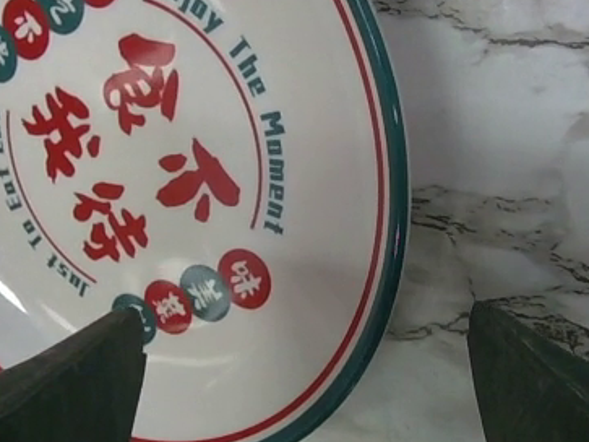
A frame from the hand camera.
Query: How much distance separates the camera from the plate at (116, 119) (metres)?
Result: The camera is 0.195 m from the plate at (116, 119).
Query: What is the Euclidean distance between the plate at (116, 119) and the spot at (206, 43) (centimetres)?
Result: I'd say 4.0 cm.
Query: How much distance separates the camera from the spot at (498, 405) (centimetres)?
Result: 11.8 cm, roughly.
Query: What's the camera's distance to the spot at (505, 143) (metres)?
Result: 0.149 m from the camera.
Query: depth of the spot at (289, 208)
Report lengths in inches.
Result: About 7.0 in from the camera.
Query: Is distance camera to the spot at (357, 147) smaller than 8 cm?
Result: no
